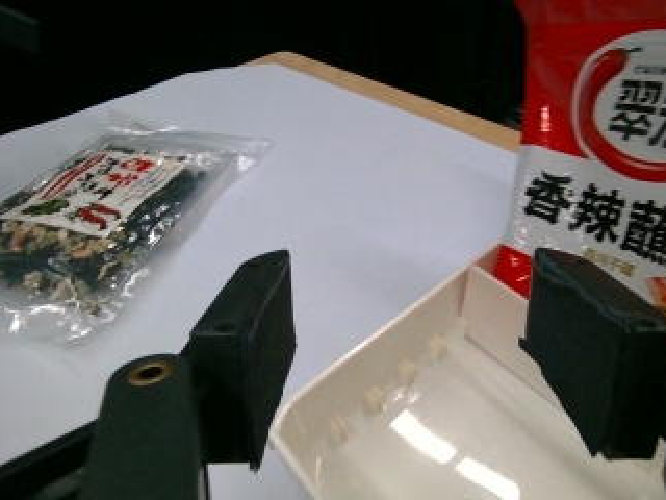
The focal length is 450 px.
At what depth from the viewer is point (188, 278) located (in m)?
0.348

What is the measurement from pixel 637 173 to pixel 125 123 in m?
0.521

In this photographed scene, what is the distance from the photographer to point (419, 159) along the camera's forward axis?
445mm

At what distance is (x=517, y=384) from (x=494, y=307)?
5.1 cm

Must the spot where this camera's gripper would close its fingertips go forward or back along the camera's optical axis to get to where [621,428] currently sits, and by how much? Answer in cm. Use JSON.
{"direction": "back", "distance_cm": 4.3}

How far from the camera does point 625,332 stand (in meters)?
0.065

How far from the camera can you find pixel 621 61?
0.189m

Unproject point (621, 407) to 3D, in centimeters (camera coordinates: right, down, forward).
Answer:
(4.6, 2.5, 6.7)

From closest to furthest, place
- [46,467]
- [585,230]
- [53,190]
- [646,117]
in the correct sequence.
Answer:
[46,467] → [646,117] → [585,230] → [53,190]

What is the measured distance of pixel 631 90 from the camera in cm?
18.8

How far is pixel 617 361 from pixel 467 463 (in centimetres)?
18.4

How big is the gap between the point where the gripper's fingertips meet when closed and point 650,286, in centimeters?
15.3

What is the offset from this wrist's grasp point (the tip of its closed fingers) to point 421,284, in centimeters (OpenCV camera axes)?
(4.6, 1.8, 21.1)

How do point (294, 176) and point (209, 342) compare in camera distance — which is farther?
point (294, 176)

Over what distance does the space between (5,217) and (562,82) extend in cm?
41.6

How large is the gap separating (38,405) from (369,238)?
241 mm

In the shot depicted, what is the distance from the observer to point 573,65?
21.4 cm

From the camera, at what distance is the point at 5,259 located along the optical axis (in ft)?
1.163

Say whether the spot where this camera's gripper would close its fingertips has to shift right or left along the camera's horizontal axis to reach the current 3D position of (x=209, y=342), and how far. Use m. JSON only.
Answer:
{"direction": "left", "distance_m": 0.037}

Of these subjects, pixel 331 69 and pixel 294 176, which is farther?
pixel 331 69

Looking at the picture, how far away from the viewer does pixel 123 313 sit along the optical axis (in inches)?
12.86

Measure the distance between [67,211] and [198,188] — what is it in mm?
103

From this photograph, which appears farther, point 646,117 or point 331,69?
point 331,69

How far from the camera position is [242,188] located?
1.416 ft

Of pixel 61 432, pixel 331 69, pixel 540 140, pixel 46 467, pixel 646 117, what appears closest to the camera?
pixel 46 467

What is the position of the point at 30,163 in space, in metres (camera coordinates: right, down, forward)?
(-0.313, -0.090, 0.497)

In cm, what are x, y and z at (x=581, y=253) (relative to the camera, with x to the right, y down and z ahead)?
(12.8, 0.2, 22.2)
